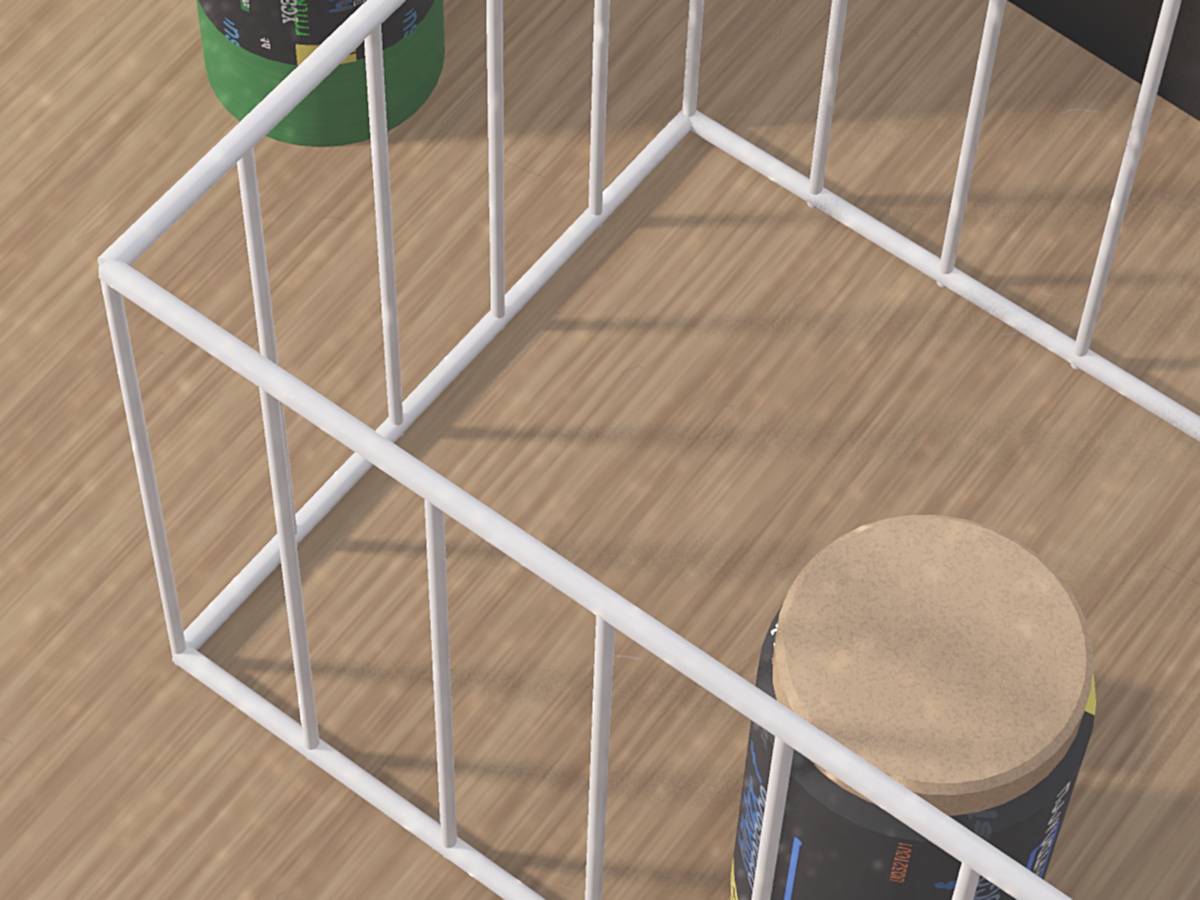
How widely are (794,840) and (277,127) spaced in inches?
12.88

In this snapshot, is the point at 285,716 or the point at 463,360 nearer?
the point at 285,716

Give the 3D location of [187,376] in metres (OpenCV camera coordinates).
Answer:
(-0.122, -0.022, 0.963)

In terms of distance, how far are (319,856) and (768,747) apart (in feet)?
0.54

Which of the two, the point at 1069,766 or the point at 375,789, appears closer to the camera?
the point at 1069,766

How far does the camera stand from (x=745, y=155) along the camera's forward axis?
1003 millimetres

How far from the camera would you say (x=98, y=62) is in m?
1.02

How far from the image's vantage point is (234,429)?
95.4 centimetres

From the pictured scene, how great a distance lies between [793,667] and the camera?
0.75 meters

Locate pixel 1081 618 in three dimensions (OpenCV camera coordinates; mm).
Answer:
(113, 40, 763)

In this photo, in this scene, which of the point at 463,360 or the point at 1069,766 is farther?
the point at 463,360

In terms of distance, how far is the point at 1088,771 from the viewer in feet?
2.95

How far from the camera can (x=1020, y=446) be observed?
3.136 ft

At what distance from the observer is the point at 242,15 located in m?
0.96

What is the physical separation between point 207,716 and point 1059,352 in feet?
0.90

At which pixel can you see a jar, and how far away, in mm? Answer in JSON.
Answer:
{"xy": [923, 702], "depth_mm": 750}

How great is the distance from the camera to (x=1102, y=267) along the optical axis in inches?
36.47

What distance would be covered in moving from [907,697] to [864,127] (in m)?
0.31
